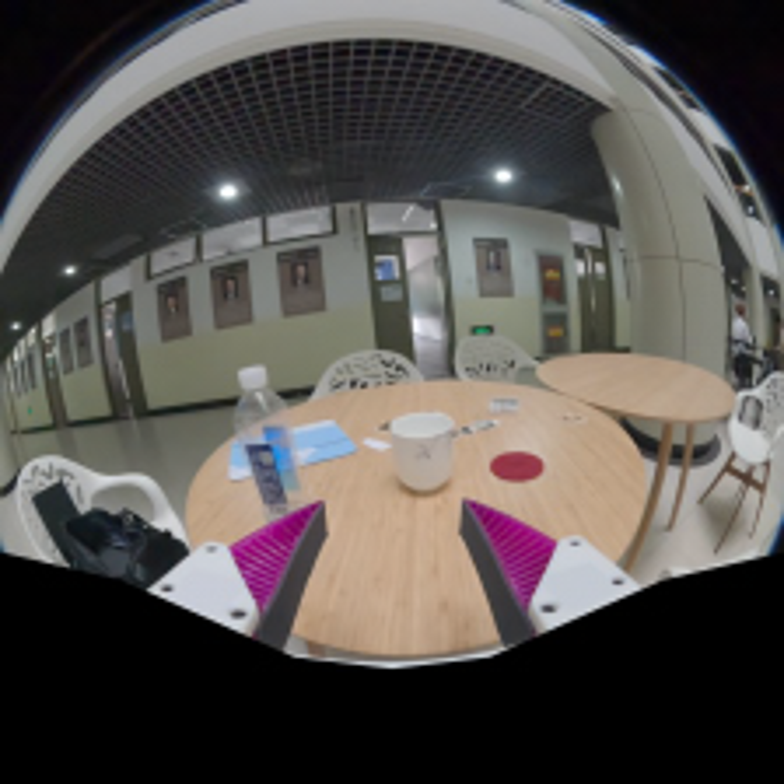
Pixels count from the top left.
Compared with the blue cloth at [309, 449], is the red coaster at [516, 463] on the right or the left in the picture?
Right
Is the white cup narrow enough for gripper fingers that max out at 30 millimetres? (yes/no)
No
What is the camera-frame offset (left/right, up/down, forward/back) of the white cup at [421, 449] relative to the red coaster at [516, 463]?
164 millimetres to the left, 43 millimetres up, 75 millimetres back
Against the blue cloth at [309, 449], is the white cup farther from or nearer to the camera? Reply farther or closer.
Closer
